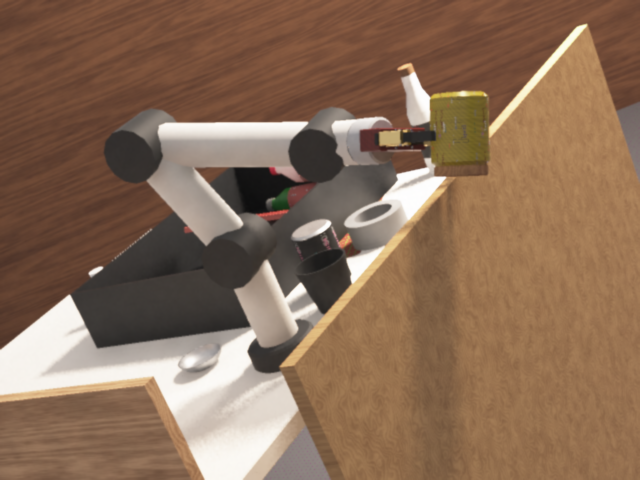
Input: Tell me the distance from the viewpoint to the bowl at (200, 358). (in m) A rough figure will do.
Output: ~2.0 m
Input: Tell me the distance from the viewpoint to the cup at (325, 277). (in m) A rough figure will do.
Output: ~1.9 m
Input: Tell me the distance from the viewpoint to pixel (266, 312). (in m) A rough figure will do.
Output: ~1.8 m
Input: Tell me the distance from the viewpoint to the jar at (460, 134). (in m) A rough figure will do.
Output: ~1.5 m
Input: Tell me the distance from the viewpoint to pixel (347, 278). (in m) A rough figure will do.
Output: ~1.9 m
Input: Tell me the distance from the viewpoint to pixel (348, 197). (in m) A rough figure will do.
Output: ~2.3 m
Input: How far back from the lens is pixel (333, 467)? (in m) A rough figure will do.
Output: ~1.3 m
